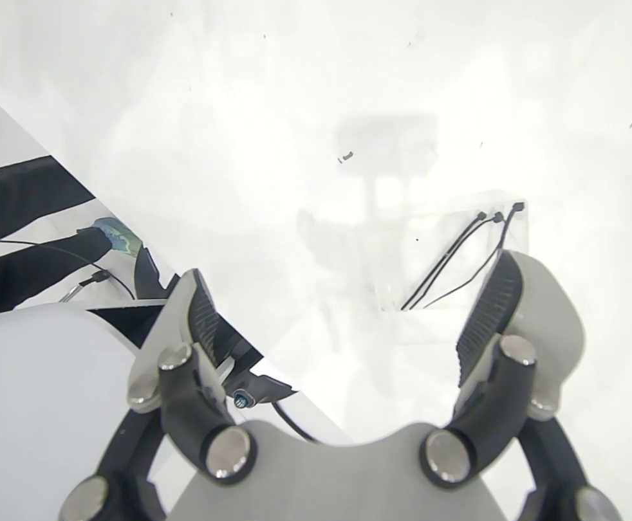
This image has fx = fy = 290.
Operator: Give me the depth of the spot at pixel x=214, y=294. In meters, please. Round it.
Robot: 0.30
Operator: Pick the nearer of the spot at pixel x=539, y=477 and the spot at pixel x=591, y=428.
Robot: spot at pixel x=539, y=477
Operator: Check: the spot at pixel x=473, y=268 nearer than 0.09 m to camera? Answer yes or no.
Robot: No.
